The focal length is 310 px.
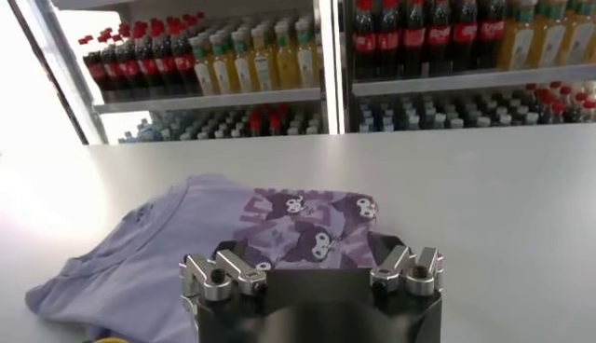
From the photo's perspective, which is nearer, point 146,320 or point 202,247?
point 146,320

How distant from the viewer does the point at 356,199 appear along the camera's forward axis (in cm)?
32.4

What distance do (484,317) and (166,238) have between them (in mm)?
304

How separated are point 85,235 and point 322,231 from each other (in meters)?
0.283

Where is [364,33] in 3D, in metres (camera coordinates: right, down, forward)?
(0.189, -0.417, 0.906)

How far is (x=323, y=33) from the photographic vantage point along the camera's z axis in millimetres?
813

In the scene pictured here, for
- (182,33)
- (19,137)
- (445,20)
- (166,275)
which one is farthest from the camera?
(19,137)

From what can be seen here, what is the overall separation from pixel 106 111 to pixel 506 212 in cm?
133.1

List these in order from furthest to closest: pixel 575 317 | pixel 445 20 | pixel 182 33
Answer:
pixel 182 33 → pixel 445 20 → pixel 575 317

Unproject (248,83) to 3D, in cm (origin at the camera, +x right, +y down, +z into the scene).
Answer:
(-18.2, -30.7, 104.6)

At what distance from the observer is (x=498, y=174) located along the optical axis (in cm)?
36.5

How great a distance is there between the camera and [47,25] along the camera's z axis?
171.5 centimetres

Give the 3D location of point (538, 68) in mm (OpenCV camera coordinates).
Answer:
(686, -301, 872)

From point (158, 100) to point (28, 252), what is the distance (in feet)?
2.834

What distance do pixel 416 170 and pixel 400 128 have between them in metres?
0.696

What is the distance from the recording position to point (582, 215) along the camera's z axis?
29.4 cm

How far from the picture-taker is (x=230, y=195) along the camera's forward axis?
0.365 metres

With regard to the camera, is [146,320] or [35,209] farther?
[35,209]

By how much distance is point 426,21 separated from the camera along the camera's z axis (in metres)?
0.885

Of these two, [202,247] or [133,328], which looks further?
[202,247]

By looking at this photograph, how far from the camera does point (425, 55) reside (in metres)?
0.926

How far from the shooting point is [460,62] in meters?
0.912

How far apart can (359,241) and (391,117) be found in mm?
892
